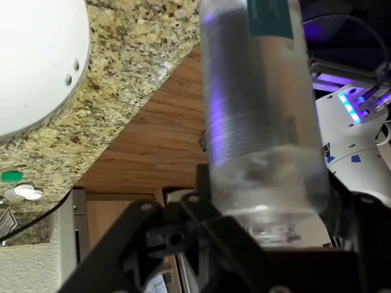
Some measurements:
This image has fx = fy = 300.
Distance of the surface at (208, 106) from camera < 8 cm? No.
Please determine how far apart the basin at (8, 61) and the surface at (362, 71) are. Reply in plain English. The surface at (362, 71) lies at a distance from the basin at (8, 61) of about 66.1 cm.
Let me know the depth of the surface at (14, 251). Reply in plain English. The distance from the camera to the surface at (14, 251) is 66.4 cm.
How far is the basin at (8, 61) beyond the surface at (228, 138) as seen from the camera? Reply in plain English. The depth of the basin at (8, 61) exceeds that of the surface at (228, 138) by 20.1 cm.
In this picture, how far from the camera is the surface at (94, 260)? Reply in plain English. The photo places the surface at (94, 260) at a depth of 8.9 cm.
